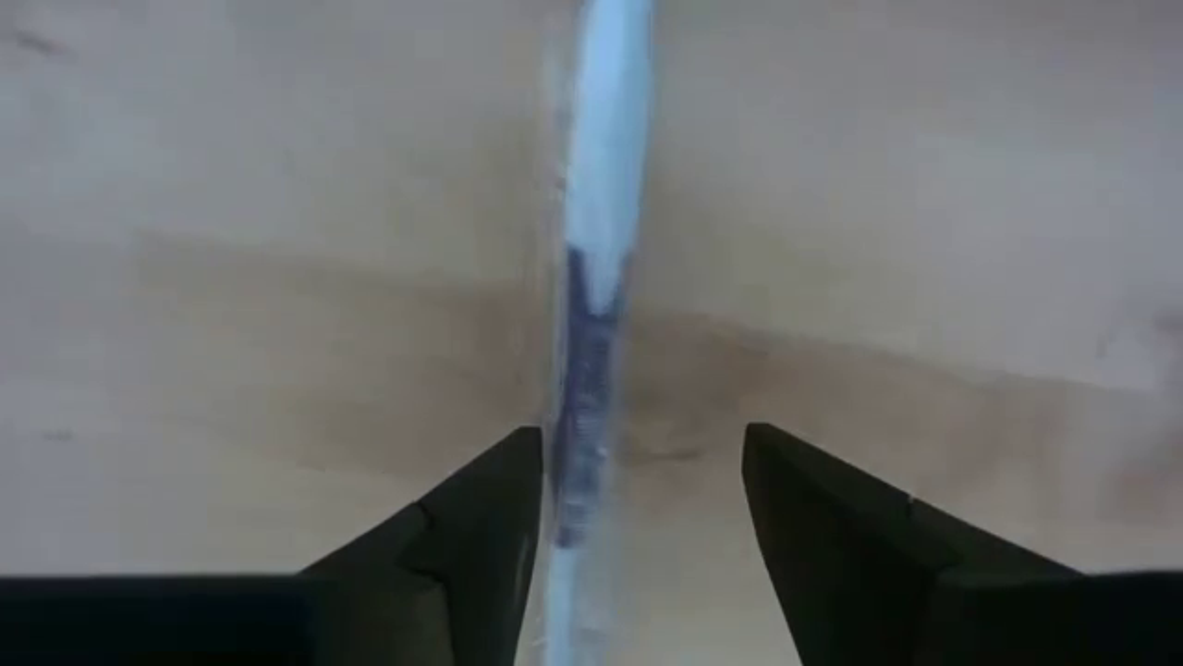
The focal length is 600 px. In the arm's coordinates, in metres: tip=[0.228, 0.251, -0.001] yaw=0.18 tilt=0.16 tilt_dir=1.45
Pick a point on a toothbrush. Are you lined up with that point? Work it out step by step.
Toothbrush: pixel (610, 104)
Where the gripper would land: (643, 421)
Error right in the picture ~ -0.007 m
Error up in the picture ~ 0.060 m
Picture right, in the arm's axes = (cos(yaw), sin(yaw)) = (cos(0.18), sin(0.18)) = (0.984, 0.179)
Picture up, in the arm's axes = (-sin(yaw), cos(yaw)) = (-0.179, 0.984)
Move = error right * picture right + error up * picture up = -0.007 * (0.984, 0.179) + 0.060 * (-0.179, 0.984) = (-0.018, 0.058) m
Goal = tip + move = (0.228, 0.251) + (-0.018, 0.058) = (0.210, 0.309) m
Distance to move = sqrt((-0.018)**2 + 0.058**2) = 0.061 m
Lined up (within 0.02 m)? 0.061 >= 0.02, so no
